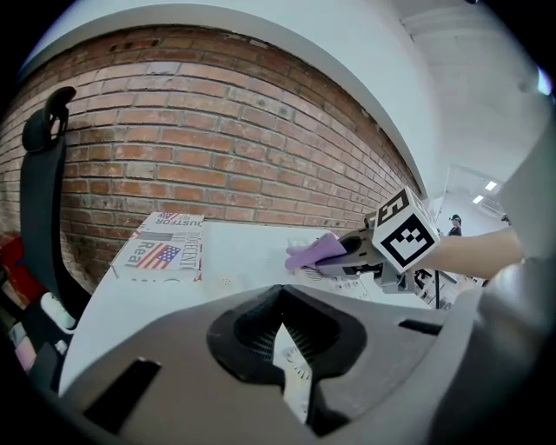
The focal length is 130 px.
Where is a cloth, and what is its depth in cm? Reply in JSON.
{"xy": [313, 253], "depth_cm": 22.9}
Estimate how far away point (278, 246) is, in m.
0.424
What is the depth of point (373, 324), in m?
0.043
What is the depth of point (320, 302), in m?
0.070
